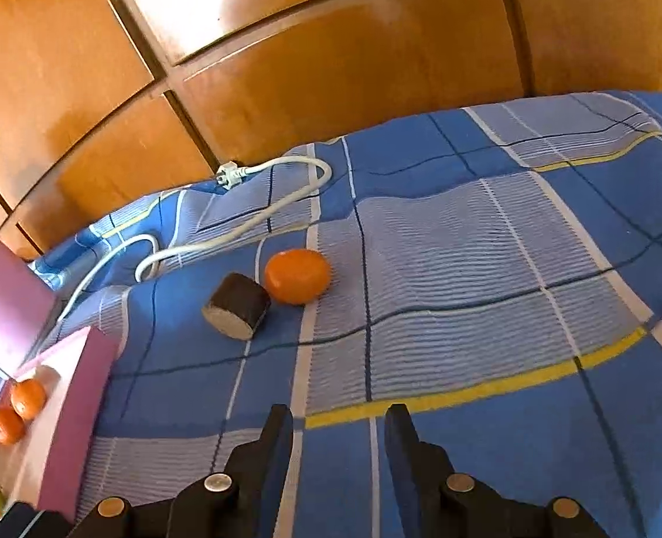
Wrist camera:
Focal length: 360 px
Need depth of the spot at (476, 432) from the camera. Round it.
12cm.

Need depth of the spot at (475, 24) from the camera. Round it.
31cm.

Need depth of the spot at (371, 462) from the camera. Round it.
13cm.

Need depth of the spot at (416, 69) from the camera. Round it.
35cm.

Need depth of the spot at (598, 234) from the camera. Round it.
17cm.

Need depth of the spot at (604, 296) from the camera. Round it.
14cm.

